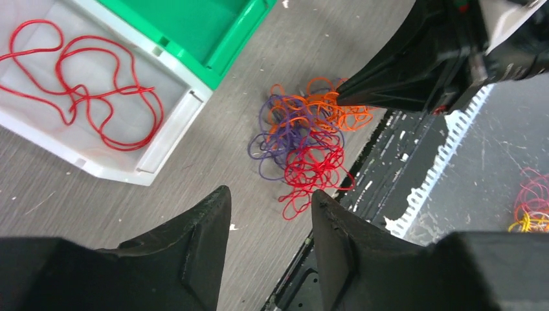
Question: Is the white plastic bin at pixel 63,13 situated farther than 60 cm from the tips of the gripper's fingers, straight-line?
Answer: No.

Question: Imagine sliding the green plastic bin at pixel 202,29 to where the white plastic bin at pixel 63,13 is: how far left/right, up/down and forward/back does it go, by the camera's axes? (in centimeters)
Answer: 12.8 cm left, 0.0 cm up and 3.6 cm back.

